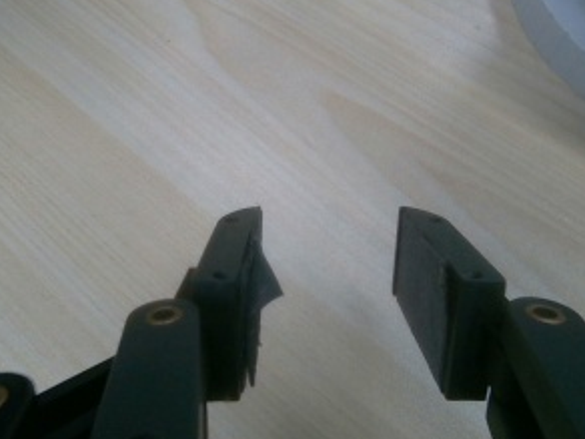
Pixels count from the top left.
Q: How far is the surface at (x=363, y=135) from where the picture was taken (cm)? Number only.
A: 16.5
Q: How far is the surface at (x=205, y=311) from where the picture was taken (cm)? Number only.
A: 7.2
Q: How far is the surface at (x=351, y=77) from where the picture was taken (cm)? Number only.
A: 17.4
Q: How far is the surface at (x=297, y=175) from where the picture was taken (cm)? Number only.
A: 16.1
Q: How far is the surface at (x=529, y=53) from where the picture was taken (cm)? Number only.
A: 17.3
